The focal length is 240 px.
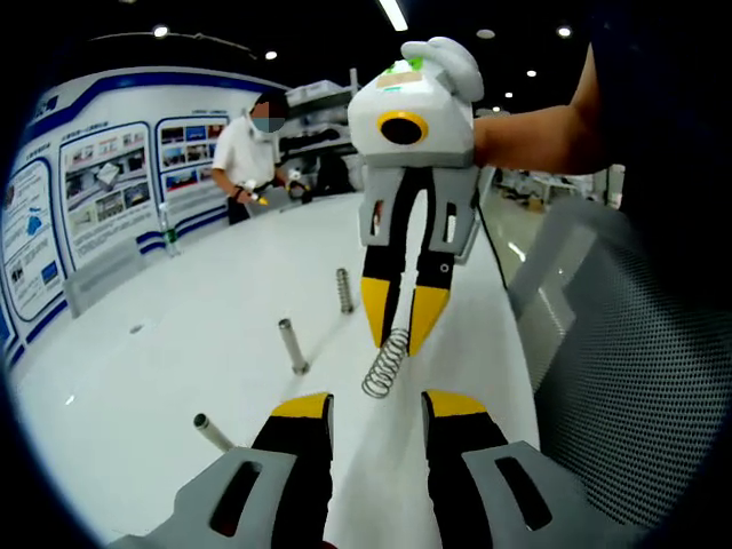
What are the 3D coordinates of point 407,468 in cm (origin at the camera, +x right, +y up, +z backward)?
(2.4, -12.7, -12.7)

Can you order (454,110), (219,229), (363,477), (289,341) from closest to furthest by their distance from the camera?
(454,110) → (363,477) → (289,341) → (219,229)

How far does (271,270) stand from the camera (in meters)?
0.462

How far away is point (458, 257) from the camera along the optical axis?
144mm

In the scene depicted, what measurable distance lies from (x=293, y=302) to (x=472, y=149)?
0.300 m

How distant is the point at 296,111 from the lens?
2308 millimetres

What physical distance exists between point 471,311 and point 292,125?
3460mm

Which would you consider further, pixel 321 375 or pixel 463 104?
pixel 321 375

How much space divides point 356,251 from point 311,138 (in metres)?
2.251

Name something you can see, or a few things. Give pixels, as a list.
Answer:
- spring (384, 364)
- mesh chair (617, 344)

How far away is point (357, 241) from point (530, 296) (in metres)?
0.402

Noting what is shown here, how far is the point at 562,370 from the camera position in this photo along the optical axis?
0.168m

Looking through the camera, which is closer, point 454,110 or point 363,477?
point 454,110

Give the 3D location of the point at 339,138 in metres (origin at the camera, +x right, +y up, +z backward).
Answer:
(-0.332, 1.407, -2.104)

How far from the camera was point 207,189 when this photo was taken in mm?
1899

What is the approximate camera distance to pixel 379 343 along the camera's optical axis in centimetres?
15.7

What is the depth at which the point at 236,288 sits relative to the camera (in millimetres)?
402

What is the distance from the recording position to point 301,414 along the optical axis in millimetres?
84
